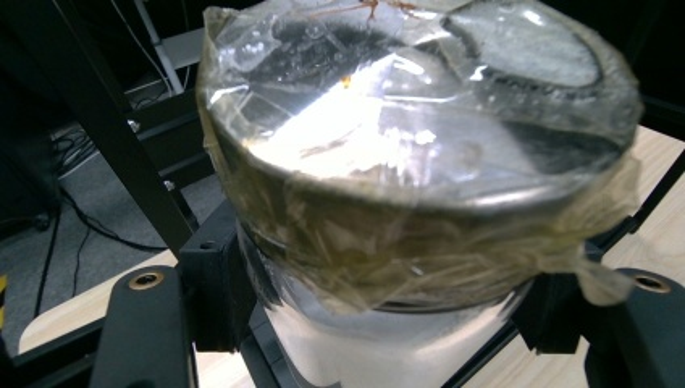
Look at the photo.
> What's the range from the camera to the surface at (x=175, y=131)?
232 mm
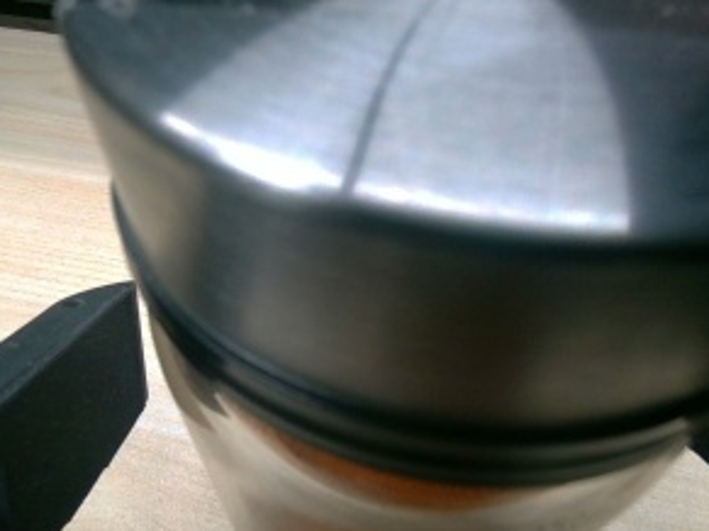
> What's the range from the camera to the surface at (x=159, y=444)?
192 mm
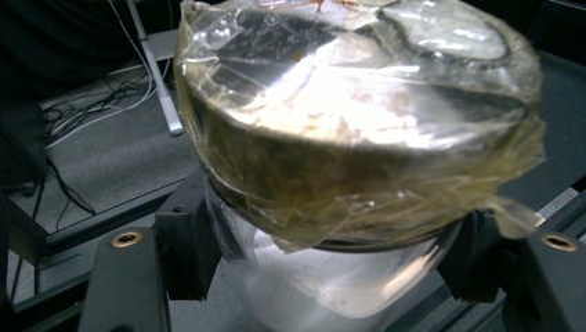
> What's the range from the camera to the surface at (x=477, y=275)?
72 mm
